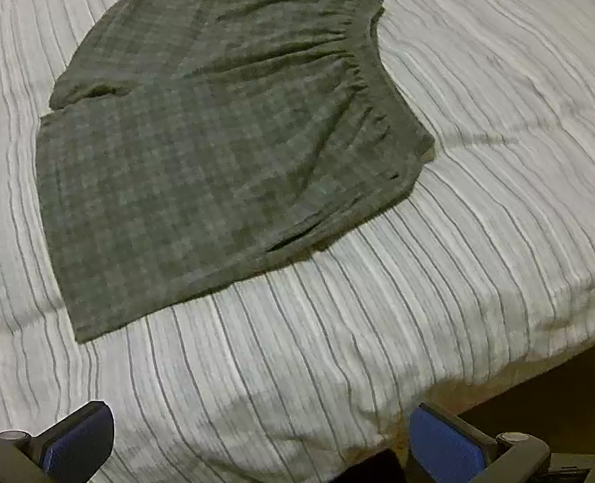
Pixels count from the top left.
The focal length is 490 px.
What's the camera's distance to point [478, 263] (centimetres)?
~36.6 cm.
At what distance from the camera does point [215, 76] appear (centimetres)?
~48.2 cm.
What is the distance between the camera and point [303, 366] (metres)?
~0.334 m.
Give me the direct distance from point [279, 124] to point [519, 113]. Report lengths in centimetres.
~24.0 cm.
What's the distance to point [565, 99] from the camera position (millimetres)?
~462 mm.
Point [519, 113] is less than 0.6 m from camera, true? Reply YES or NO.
YES.
